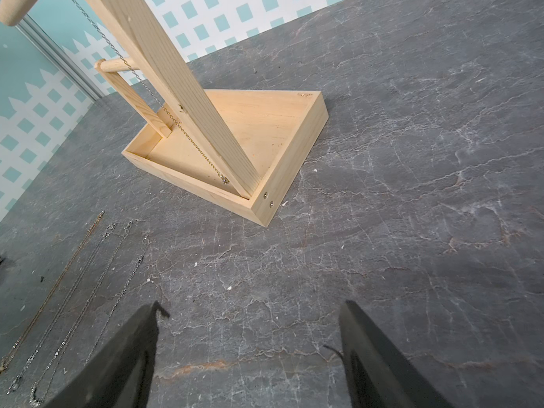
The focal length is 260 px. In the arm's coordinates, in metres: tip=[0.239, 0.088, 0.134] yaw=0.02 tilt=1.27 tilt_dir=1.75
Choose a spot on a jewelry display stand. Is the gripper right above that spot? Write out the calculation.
Jewelry display stand: at (228, 143)
Where the gripper would land: (332, 384)
Offset right in the image ≈ -0.030 m
Offset up in the image ≈ 0.139 m
Image right, in the arm's axes = (cos(yaw), sin(yaw)) = (cos(0.02), sin(0.02)) = (1.000, 0.020)
Image up, in the arm's axes = (-sin(yaw), cos(yaw)) = (-0.020, 1.000)
Move = offset right × image right + offset up × image up = -0.030 × (1.000, 0.020) + 0.139 × (-0.020, 1.000) = (-0.033, 0.138) m
Goal = tip + move = (0.239, 0.088) + (-0.033, 0.138) = (0.206, 0.226) m
Distance to move = √((-0.033)² + 0.138²) = 0.142 m
Lined up (within 0.02 m)? 0.142 ≥ 0.02, so no
